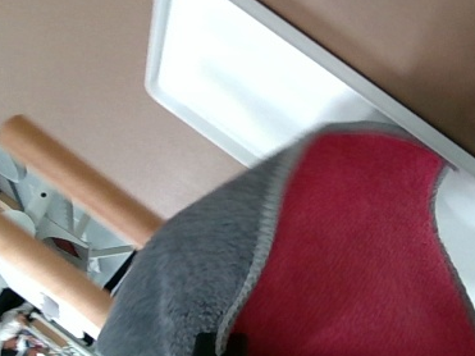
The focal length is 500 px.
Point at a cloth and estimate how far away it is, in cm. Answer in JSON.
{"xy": [313, 255], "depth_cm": 15.7}
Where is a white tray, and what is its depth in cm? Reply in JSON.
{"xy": [232, 69], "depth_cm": 25.0}
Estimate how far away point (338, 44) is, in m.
0.203
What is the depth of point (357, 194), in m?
0.174
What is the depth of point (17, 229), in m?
0.208
